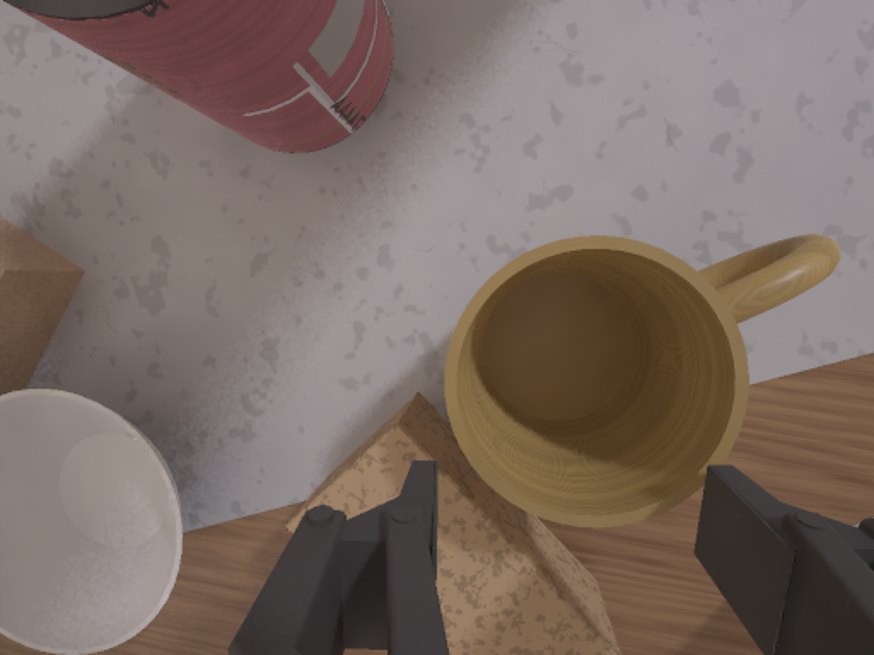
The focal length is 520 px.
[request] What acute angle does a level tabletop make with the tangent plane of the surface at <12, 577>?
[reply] ~53 deg
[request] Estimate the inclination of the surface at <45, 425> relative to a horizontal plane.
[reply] ~51 deg
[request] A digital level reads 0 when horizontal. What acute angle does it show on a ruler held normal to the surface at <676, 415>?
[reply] ~4 deg
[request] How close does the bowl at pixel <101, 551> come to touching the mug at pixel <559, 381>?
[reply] ~0.11 metres
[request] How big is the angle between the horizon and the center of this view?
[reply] ~82 deg
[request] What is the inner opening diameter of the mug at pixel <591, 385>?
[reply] ~0.06 metres
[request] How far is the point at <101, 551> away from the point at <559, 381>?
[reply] ~0.20 metres
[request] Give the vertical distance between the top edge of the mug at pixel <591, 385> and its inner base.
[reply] ~0.07 metres
